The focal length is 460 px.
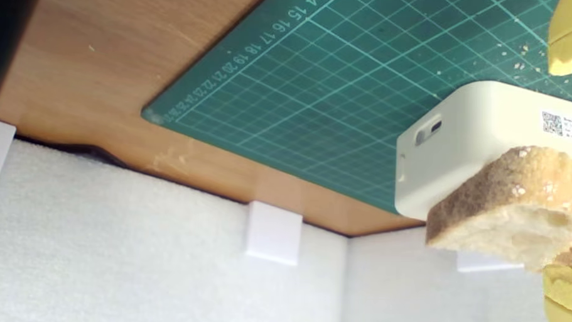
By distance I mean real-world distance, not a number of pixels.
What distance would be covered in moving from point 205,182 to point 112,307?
0.537 feet

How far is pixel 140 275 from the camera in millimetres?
492

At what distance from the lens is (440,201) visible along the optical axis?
0.312m

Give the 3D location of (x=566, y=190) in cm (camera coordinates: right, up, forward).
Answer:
(13.8, -1.4, 22.6)

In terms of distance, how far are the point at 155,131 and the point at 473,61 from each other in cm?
28.1

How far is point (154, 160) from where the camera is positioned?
49.8 cm

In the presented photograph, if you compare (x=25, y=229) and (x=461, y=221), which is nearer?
(x=461, y=221)

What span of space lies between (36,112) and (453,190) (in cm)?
36.3

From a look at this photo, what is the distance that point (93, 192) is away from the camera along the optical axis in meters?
0.489

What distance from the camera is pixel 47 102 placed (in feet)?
1.332

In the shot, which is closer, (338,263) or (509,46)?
(509,46)

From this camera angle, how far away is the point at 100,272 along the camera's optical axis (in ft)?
1.545

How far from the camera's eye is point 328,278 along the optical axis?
2.075 feet

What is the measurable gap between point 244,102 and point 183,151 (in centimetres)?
13.9

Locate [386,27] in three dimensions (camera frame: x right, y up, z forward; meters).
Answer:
(0.055, 0.073, 0.257)

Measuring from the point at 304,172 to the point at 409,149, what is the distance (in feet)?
0.475

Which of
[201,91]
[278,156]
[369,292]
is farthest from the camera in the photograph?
[369,292]

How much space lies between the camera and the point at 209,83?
33.5cm

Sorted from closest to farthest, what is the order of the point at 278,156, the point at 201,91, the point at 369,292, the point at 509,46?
the point at 509,46 → the point at 201,91 → the point at 278,156 → the point at 369,292

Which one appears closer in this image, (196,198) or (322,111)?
(322,111)

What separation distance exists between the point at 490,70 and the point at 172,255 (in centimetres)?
38.0

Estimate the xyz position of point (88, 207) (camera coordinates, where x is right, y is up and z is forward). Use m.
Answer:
(-0.203, -0.048, 0.482)

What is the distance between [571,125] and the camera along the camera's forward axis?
11.28 inches
